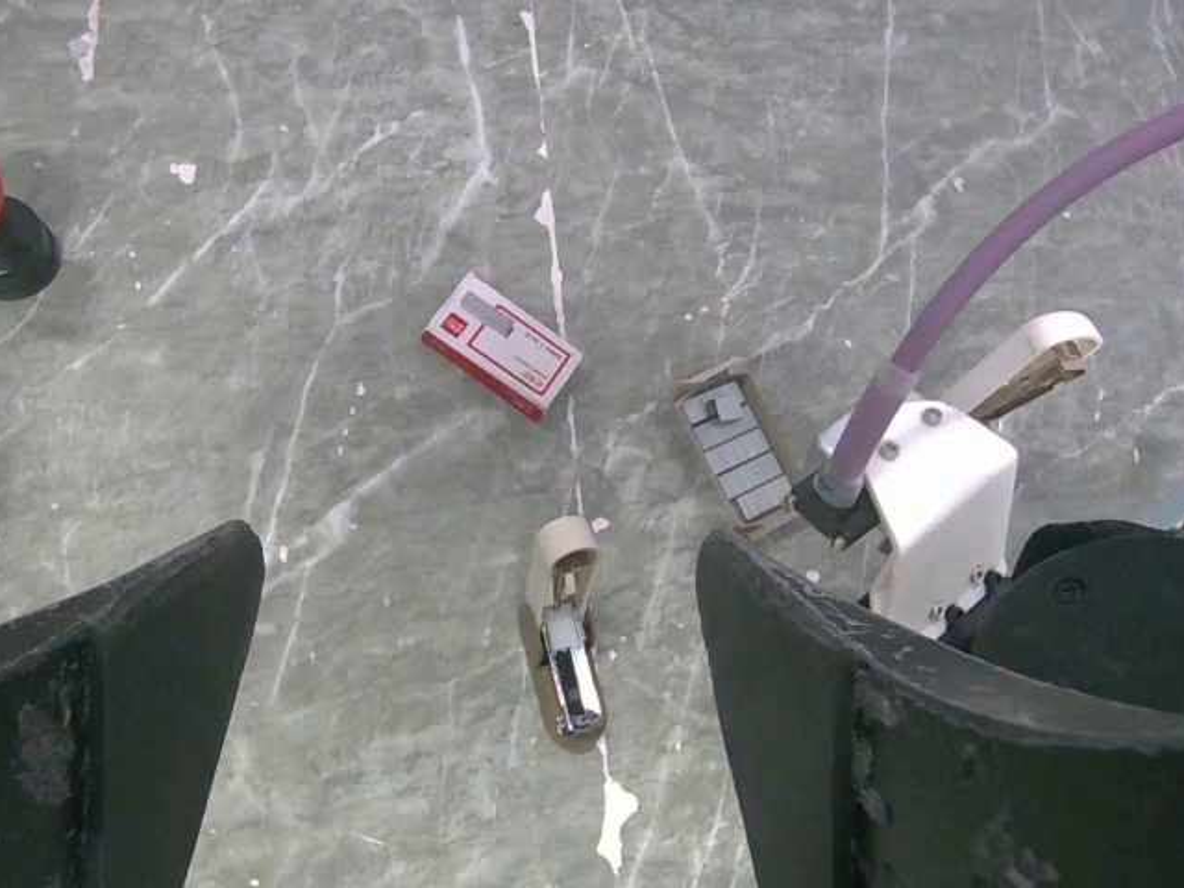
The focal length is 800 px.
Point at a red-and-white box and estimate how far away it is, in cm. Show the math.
Pixel: (485, 333)
Opposite edges: (445, 305), (561, 388)
Apparent size = sqrt((561 - 445)^2 + (388 - 305)^2) = 143 px
True size ≈ 6.7 cm
Depth = focal length * true size / apparent size = 800 * 6.7 / 143 = 37.5 cm
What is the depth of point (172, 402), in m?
0.354
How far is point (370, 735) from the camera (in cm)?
33.7
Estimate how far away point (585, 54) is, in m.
0.446
